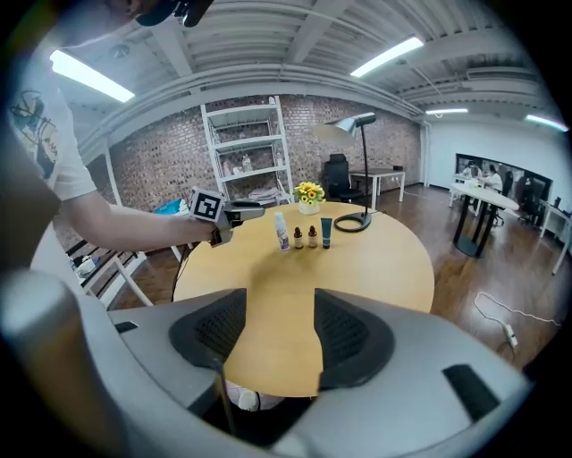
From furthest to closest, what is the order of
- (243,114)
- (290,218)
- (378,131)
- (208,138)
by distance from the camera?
1. (378,131)
2. (243,114)
3. (208,138)
4. (290,218)

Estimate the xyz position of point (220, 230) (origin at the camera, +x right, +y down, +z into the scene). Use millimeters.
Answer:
(-157, 18, 323)

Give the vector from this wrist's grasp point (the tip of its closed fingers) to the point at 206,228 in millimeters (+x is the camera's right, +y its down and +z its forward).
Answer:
(-183, -39, 207)

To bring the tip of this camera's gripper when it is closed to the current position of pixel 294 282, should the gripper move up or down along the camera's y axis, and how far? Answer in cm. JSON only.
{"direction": "down", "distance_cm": 10.8}

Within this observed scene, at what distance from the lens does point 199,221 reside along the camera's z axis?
30.5cm

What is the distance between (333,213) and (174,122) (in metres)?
2.839

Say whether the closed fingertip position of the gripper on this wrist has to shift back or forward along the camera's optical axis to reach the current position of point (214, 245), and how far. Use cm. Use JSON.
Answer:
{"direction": "forward", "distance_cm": 23.8}

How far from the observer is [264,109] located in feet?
4.926

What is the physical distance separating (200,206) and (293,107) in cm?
279.7

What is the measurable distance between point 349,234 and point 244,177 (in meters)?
2.183

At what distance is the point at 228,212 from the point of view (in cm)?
31.8

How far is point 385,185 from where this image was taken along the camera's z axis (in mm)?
3248

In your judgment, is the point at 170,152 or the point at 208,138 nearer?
the point at 208,138

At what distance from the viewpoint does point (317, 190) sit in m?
0.721

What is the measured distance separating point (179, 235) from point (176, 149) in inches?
99.05

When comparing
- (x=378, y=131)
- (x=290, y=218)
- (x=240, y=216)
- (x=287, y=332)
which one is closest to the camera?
(x=287, y=332)

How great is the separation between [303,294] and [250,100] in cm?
283.0

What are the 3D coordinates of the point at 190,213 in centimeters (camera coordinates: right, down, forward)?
(-20.6, -2.2, 26.9)

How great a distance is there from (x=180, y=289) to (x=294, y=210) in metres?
0.737

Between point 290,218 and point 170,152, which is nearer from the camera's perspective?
point 290,218

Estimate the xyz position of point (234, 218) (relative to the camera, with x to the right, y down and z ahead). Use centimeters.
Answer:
(-12.3, -1.1, 33.6)

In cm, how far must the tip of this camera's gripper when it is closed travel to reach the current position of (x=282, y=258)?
35.4

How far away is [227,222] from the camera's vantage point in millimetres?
317

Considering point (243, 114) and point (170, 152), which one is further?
point (170, 152)

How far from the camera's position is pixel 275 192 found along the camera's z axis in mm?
1887

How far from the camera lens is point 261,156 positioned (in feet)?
7.312

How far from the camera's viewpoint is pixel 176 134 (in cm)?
168.6
